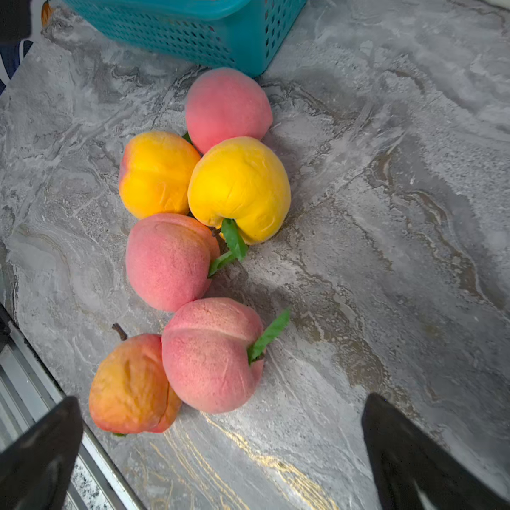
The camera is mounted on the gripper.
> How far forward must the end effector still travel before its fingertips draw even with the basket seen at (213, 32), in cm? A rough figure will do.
Estimated 25 centimetres.
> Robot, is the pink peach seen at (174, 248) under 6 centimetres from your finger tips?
No.
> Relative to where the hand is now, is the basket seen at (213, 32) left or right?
Left, no doubt.
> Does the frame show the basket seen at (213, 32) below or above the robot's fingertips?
In the frame, the basket seen at (213, 32) is above the robot's fingertips.
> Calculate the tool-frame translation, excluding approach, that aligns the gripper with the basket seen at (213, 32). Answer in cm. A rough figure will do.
It's 1 centimetre to the left and 14 centimetres up in the gripper's frame.
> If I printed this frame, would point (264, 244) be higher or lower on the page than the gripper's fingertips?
In the frame, point (264, 244) appears higher than the gripper's fingertips.
